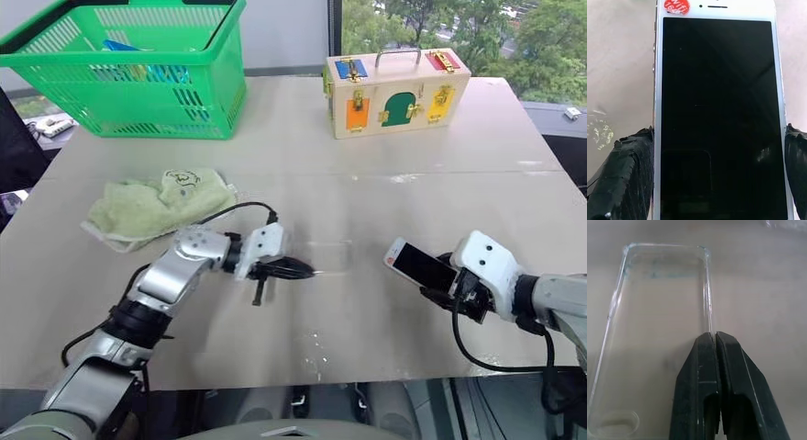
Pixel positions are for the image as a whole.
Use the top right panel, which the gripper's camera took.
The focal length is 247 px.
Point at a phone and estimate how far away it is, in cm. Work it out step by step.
Location: (719, 113)
Edges: (653, 128), (785, 128)
Apparent span = 785 − 653 = 132 px
Physical span ≈ 5.3 cm
Distance = focal length × physical span ÷ apparent span = 247 × 5.3 ÷ 132 = 9.9 cm
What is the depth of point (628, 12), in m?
0.149
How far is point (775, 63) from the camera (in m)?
0.108
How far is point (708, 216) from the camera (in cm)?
8.9
